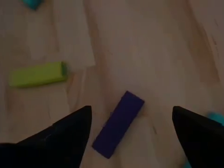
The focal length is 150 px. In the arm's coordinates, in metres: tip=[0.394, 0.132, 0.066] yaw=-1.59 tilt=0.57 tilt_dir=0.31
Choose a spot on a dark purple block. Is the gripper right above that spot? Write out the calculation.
Dark purple block: at (118, 123)
Spot straight below the gripper: (139, 111)
Offset right in the picture ≈ -0.024 m
Offset up in the picture ≈ -0.014 m
Picture right, in the arm's axes = (cos(yaw), sin(yaw)) = (cos(-1.59), sin(-1.59)) = (-0.019, -1.000)
Picture up, in the arm's axes = (-sin(yaw), cos(yaw)) = (1.000, -0.019)
Move = offset right · picture right + offset up · picture up = -0.024 · (-0.019, -1.000) + (-0.014) · (1.000, -0.019) = (-0.014, 0.024) m
New position = tip + move = (0.394, 0.132) + (-0.014, 0.024) = (0.380, 0.156) m
Distance to move = √((-0.014)² + 0.024²) = 0.028 m
Lined up (within 0.02 m)? 0.028 ≥ 0.02, so no
